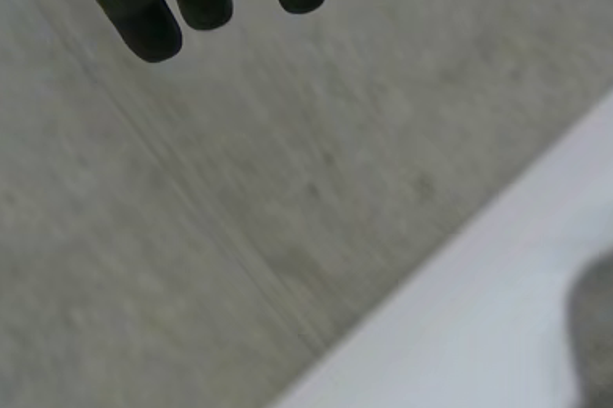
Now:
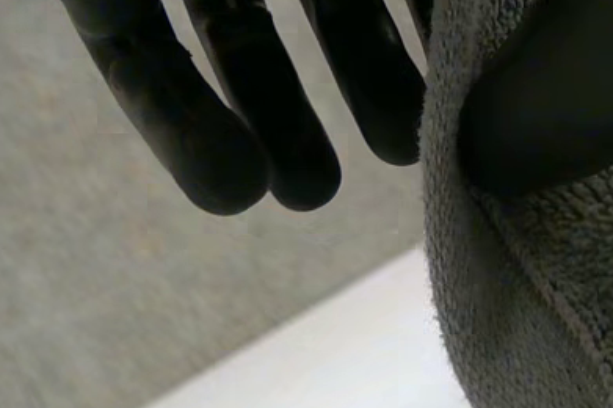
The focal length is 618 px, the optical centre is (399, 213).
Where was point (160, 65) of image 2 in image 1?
moved
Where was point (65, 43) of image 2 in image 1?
out of view
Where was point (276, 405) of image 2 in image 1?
out of view
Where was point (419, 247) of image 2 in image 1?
[280, 400]
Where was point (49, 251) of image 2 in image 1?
out of view
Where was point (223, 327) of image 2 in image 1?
out of view
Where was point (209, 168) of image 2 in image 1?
moved
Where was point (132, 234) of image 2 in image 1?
out of view
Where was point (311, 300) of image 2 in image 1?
out of view
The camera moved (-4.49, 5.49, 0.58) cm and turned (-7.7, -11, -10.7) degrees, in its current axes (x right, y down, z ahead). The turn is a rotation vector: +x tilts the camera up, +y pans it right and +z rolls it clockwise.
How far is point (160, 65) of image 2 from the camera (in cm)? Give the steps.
Match in image 1: it moved, so can't triangulate
Estimated depth ≈ 12.0 cm
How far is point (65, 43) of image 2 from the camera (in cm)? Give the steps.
Match in image 1: out of view, so can't triangulate
Estimated depth ≈ 57.0 cm
